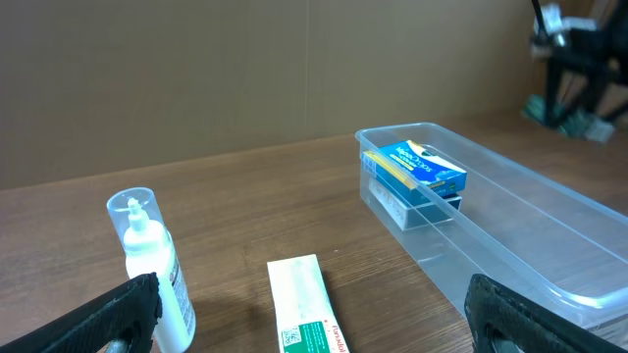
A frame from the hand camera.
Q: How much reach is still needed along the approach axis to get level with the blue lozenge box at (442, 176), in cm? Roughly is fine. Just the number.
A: 26
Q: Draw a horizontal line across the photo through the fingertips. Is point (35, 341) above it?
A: nope
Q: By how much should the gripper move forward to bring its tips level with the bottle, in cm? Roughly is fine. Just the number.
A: 11
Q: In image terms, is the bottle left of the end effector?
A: yep
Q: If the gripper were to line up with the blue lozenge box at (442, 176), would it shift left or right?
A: right
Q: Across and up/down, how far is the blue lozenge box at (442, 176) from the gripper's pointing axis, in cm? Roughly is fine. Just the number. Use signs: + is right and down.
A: (15, 9)
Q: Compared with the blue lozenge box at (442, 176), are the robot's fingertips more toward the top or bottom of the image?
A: bottom
